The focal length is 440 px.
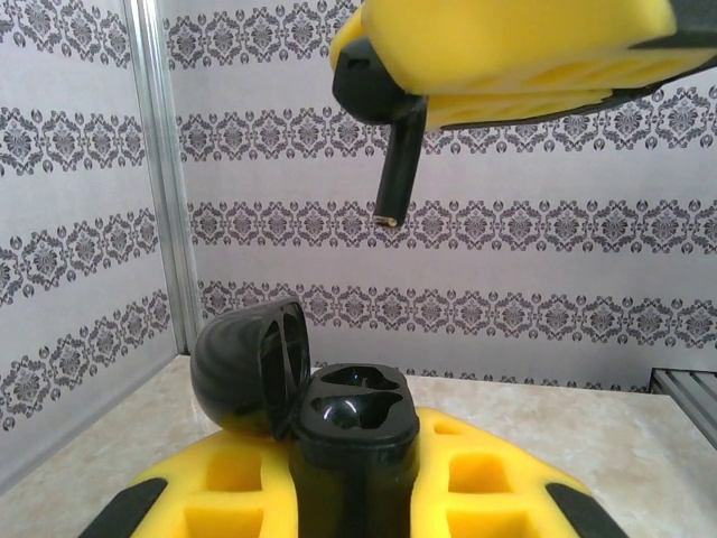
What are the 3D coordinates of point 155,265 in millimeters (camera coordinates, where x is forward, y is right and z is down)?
(702, -313, -12)

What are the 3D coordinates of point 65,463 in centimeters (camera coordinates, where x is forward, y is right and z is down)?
(47.0, -30.8, 20.6)

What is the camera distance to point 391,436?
0.253 ft

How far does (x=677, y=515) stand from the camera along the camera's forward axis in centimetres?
38.0

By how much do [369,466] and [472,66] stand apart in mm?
67

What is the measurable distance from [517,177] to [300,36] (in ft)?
1.152

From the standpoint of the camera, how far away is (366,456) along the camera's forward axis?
7.6cm

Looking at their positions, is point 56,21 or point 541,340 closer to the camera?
point 56,21

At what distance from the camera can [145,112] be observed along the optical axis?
0.656 metres

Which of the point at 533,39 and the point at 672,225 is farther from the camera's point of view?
the point at 672,225

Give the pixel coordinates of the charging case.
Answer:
(348, 421)

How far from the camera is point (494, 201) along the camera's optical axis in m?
0.602

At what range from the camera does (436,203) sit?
0.622 m

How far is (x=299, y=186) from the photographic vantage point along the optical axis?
0.662 meters

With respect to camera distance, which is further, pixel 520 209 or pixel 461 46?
pixel 520 209

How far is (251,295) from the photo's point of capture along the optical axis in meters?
0.735

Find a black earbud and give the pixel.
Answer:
(394, 141)

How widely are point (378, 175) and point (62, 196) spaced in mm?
405

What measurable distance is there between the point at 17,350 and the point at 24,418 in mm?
79
